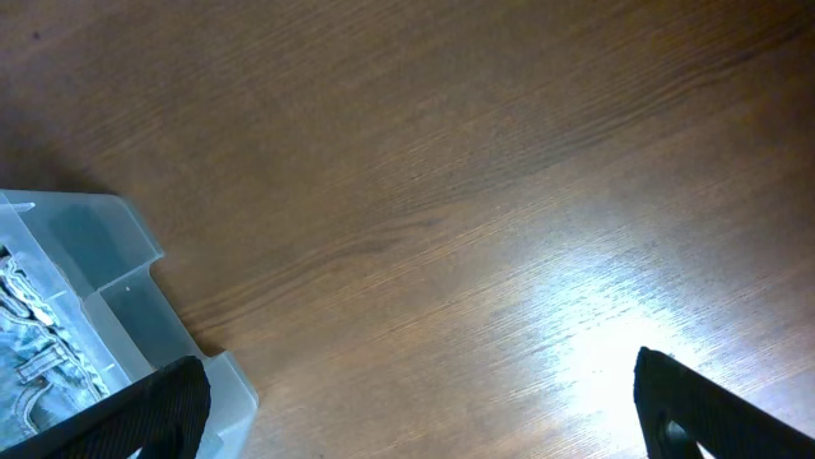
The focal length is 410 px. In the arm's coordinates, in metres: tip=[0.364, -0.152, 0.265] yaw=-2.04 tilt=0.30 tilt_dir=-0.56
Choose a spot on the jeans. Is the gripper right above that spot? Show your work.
Jeans: pixel (52, 386)
Where the gripper would land: (396, 226)
Offset right in the picture ≈ -0.236 m
Offset up in the picture ≈ -0.100 m
Picture right, in the arm's axes = (cos(yaw), sin(yaw)) = (cos(-2.04), sin(-2.04)) = (-0.452, -0.892)
Picture up, in the arm's axes = (-sin(yaw), cos(yaw)) = (0.892, -0.452)
Move = offset right × picture right + offset up × picture up = -0.236 × (-0.452, -0.892) + (-0.100) × (0.892, -0.452) = (0.017, 0.256) m
Target = tip + move = (0.364, -0.152) + (0.017, 0.256) = (0.381, 0.104) m
Distance to move = √(0.017² + 0.256²) = 0.257 m
Lined up (within 0.02 m)? 0.257 ≥ 0.02, so no
